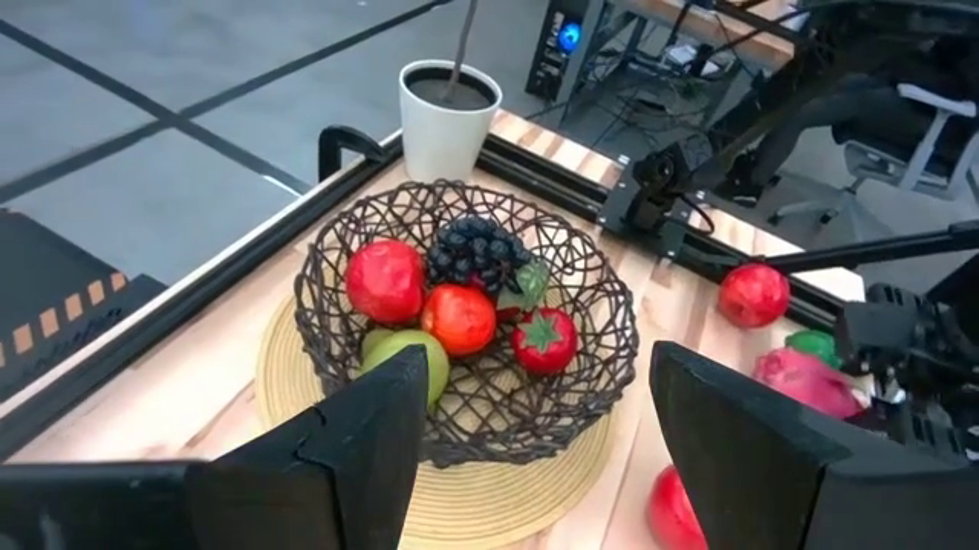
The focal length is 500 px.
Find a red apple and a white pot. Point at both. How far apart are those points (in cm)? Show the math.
Red apple: at (753, 298), depth ≈ 61.9 cm
White pot: at (444, 132), depth ≈ 62.3 cm
Difference across the image ≈ 44.1 cm
Depth difference = 62.3 − 61.9 = 0.4 cm
Straight-line distance = √(difference across the image² + depth difference²) = √(44.1² + 0.4²) = 44.1 cm
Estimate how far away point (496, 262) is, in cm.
48.6
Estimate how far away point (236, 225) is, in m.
1.768
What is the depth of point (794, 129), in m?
2.207
